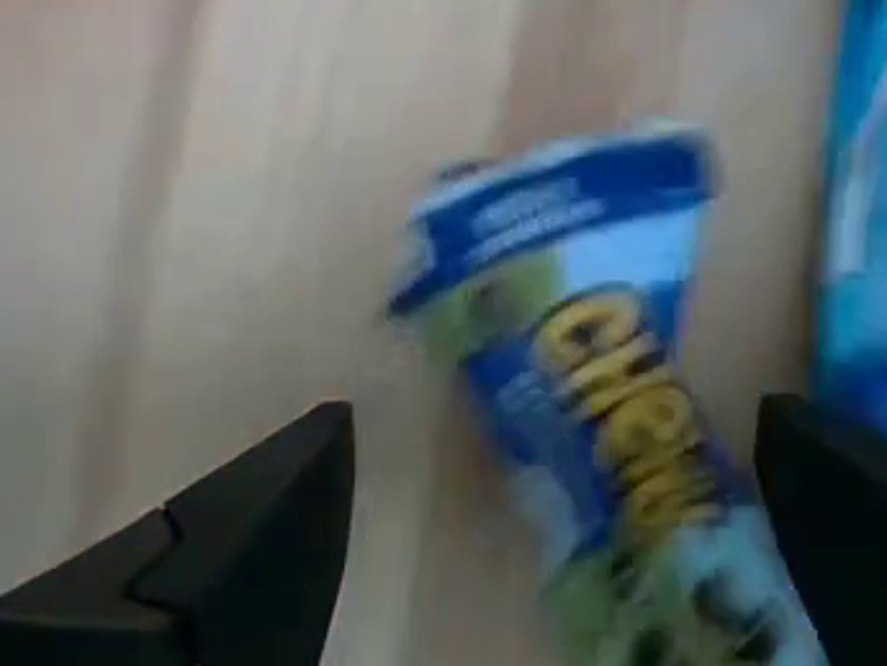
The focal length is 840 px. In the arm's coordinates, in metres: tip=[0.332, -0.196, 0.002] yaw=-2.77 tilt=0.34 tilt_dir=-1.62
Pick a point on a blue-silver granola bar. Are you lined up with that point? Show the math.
Blue-silver granola bar: at (584, 412)
Spot straight below the gripper: (551, 423)
Error right in the image ~ 0.001 m
Error up in the image ~ 0.004 m
Image right, in the arm's axes = (cos(yaw), sin(yaw)) = (cos(-2.77), sin(-2.77)) = (-0.932, -0.363)
Image up, in the arm's axes = (-sin(yaw), cos(yaw)) = (0.363, -0.932)
Move = error right * image right + error up * image up = 0.001 * (-0.932, -0.363) + 0.004 * (0.363, -0.932) = (0.001, -0.004) m
Target = tip + move = (0.332, -0.196) + (0.001, -0.004) = (0.333, -0.200) m
Length of the move = sqrt(0.001**2 + (-0.004)**2) = 0.004 m
Lined up (within 0.02 m)? 0.004 < 0.02, so yes
